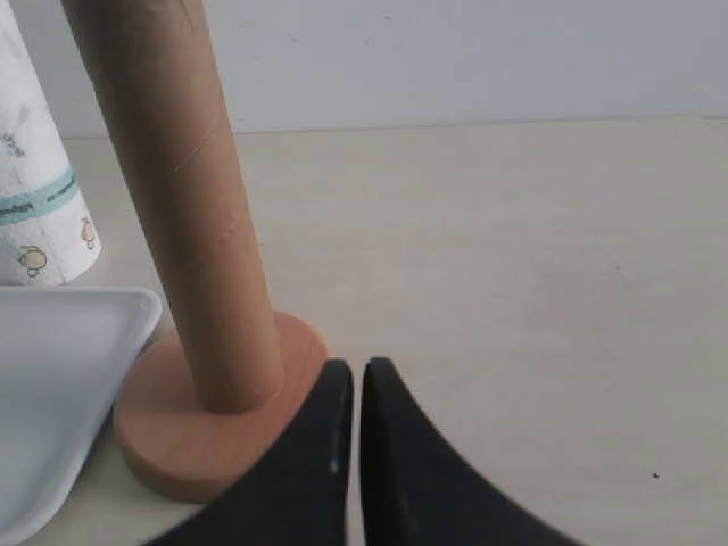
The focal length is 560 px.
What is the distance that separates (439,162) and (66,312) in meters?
0.38

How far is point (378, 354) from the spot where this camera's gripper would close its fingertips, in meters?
0.25

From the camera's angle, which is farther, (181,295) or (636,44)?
(636,44)

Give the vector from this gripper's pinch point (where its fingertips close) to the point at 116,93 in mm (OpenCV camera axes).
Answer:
(-92, -90, 92)

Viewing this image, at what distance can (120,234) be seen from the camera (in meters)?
0.51

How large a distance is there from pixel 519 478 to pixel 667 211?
1.022 ft

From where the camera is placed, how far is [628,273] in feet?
1.39

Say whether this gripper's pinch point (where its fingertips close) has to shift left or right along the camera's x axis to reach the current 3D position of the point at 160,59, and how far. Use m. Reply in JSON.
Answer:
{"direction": "left", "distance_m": 0.072}

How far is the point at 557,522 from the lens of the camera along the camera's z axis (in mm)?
271

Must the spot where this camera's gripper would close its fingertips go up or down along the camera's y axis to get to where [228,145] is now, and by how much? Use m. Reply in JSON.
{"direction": "up", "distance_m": 0.077}

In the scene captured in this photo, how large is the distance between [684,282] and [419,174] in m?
0.26

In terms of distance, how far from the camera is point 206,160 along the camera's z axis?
230 mm

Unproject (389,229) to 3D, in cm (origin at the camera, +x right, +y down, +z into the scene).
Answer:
(2.4, -1.8, 49.5)

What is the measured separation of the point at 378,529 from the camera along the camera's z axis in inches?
3.19

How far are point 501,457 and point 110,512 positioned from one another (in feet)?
0.67

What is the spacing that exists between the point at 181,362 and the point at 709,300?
358 mm

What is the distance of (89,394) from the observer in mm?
352

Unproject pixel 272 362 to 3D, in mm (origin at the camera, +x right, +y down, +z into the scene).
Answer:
(-50, 62, 310)

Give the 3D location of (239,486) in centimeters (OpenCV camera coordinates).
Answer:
(-1.6, 3.0, 7.2)

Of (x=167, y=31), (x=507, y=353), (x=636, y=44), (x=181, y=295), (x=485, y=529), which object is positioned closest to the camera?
(x=485, y=529)

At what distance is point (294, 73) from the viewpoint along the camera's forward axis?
645 millimetres

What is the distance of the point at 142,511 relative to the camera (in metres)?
0.29

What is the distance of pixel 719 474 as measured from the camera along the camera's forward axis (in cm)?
28.6

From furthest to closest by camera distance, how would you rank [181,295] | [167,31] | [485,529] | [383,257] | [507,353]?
1. [383,257]
2. [507,353]
3. [181,295]
4. [167,31]
5. [485,529]

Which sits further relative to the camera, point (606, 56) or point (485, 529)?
point (606, 56)

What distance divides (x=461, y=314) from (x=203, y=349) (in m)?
0.19

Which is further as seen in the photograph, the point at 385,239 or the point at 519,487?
the point at 385,239
